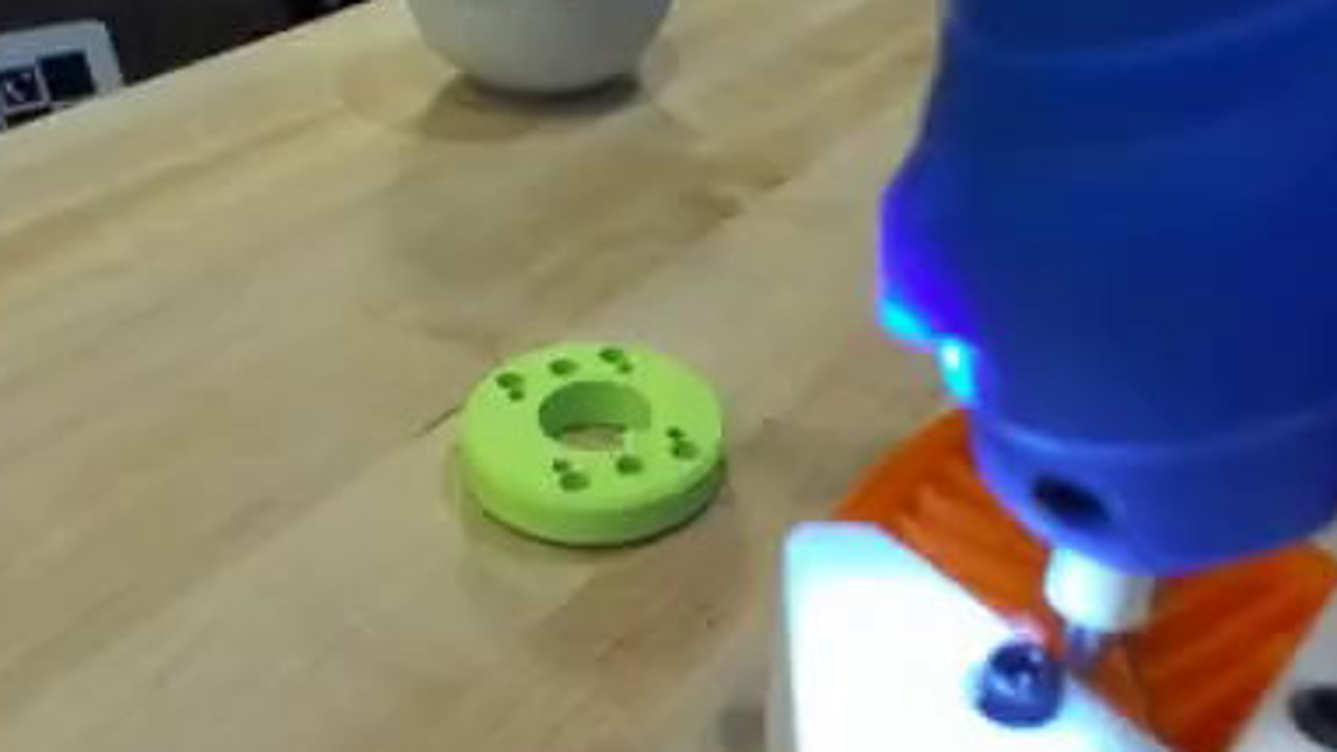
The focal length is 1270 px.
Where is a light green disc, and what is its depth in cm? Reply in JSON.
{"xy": [589, 417], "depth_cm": 44.3}
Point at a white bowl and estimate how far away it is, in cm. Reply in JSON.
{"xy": [530, 36], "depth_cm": 61.4}
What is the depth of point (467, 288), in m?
0.520
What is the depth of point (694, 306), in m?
0.520
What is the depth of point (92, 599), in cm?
37.6
